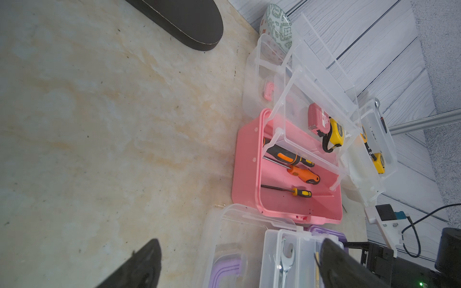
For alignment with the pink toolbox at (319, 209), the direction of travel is right.
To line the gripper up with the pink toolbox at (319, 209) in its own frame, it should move 19.4 centimeters right and 19.1 centimeters down.
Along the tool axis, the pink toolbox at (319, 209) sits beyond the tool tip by 21.2 centimeters.
